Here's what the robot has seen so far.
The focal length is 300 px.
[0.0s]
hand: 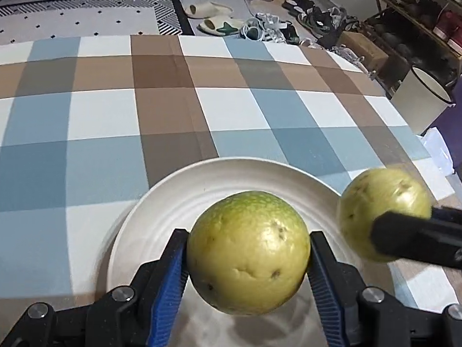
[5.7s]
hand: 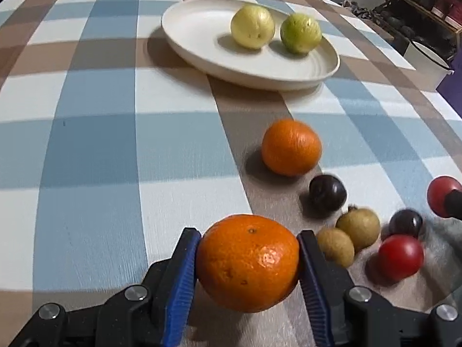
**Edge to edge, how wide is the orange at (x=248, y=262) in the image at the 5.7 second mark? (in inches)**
1.5

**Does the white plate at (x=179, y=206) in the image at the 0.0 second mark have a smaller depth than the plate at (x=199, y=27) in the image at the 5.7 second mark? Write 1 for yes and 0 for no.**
1

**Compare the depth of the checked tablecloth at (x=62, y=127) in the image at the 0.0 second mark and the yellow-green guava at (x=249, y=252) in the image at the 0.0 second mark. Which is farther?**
checked tablecloth

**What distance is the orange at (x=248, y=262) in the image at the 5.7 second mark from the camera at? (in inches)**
3.8

